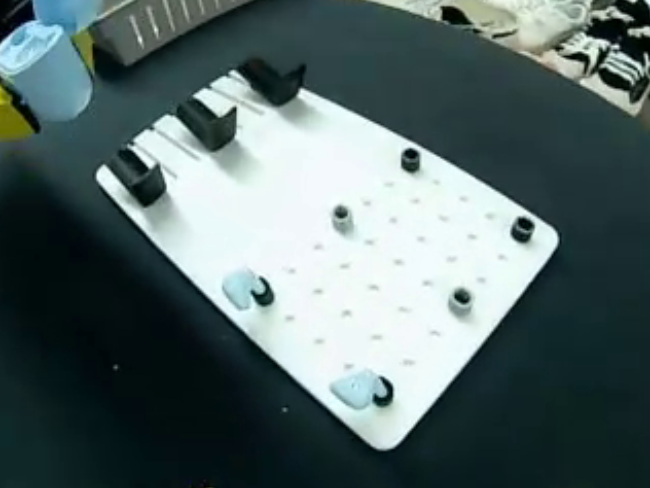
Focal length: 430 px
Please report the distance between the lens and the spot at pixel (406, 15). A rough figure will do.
16 in

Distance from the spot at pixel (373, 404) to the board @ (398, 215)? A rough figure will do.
4 in

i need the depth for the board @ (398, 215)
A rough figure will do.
10 in

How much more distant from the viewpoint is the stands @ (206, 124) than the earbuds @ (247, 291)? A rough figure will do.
3 in

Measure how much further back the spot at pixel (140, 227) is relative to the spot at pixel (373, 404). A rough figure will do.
3 in

